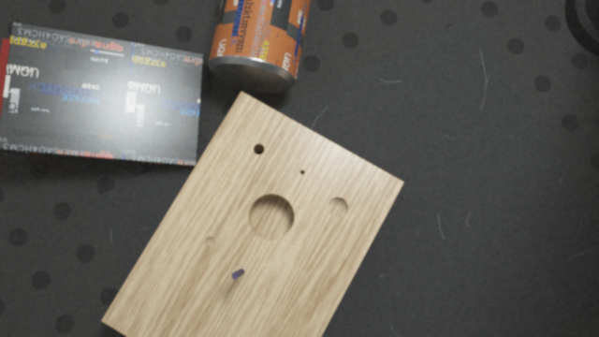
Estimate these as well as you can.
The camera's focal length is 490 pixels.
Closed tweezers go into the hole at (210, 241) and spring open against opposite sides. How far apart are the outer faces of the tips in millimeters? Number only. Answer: 8
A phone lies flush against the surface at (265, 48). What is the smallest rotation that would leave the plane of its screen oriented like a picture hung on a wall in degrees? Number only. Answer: 72
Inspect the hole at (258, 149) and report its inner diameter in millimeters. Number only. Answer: 9
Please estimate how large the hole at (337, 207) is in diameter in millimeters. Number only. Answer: 16
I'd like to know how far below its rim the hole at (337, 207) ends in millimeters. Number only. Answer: 7
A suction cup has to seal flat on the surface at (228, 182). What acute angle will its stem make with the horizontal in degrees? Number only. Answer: 90
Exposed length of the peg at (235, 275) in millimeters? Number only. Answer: 45
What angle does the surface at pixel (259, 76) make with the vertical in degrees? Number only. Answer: 0
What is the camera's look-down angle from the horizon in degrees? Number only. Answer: 81
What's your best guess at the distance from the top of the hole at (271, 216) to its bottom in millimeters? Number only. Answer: 22
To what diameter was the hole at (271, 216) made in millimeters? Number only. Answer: 37
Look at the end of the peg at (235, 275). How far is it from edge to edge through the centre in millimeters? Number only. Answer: 5
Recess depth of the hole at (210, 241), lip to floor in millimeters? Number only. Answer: 4
